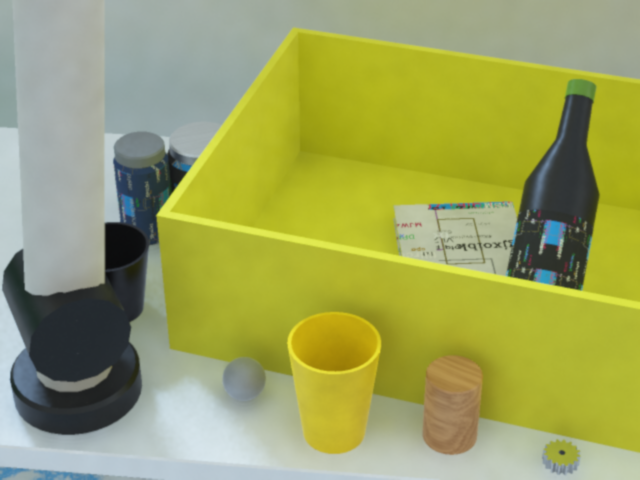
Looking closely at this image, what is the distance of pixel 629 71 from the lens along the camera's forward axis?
1.70m

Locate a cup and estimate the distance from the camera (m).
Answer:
(334,393), 1.163 m

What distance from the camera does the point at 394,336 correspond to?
1235 millimetres

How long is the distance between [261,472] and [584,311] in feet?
1.09

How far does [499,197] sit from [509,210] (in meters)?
0.06

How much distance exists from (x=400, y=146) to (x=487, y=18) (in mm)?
227

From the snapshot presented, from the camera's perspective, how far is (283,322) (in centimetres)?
127.0

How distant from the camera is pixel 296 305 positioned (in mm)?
1252

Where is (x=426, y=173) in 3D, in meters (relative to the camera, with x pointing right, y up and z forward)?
(0.130, 0.081, 1.594)

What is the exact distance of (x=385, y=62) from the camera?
1522 mm

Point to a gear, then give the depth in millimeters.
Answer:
[561, 457], 1202 millimeters

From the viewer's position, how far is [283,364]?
1.30m

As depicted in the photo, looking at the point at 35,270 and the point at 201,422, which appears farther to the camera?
the point at 201,422

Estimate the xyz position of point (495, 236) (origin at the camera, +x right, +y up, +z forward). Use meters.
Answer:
(0.197, 0.004, 1.459)

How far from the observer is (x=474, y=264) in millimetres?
1418

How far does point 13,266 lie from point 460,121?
574 millimetres

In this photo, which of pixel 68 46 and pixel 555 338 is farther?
pixel 555 338

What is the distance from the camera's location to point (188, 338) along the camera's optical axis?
4.348ft

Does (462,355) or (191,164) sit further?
(191,164)
